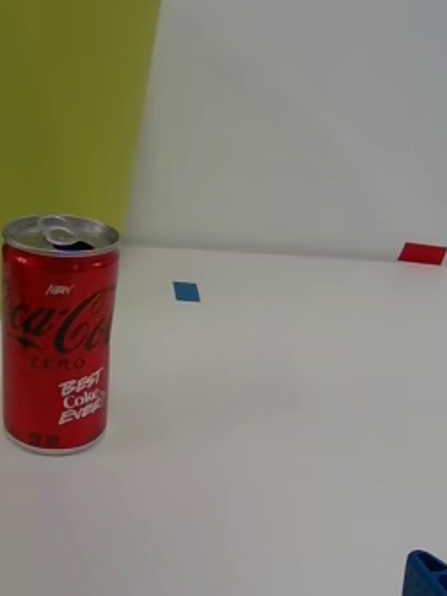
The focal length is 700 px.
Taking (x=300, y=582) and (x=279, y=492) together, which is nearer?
(x=300, y=582)

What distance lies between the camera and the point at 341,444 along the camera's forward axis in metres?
0.377

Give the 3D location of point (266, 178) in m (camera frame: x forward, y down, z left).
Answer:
(0.632, -0.103, -0.036)

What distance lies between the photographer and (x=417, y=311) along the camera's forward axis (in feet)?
1.892

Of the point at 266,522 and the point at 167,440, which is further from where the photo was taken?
the point at 167,440

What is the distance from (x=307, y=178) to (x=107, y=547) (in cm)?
43.5

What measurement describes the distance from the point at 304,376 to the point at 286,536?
0.155 m

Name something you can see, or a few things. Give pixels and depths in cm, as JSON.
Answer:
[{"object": "red can", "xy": [59, 336], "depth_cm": 29.9}, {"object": "light green bin", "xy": [9, 112], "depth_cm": 39.8}]

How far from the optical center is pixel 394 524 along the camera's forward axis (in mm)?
321

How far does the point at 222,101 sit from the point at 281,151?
6.7cm

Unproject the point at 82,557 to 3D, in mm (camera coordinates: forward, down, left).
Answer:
(267, 105, 56)

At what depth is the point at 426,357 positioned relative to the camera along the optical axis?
1.628ft

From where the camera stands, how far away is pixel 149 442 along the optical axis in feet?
1.149

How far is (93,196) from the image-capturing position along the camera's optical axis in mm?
452

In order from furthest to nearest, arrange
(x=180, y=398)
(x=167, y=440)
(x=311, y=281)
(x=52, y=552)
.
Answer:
(x=311, y=281)
(x=180, y=398)
(x=167, y=440)
(x=52, y=552)

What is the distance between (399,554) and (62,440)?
0.528ft

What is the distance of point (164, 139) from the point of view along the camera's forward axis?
1.966 ft

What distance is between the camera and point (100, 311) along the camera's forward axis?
12.09 inches
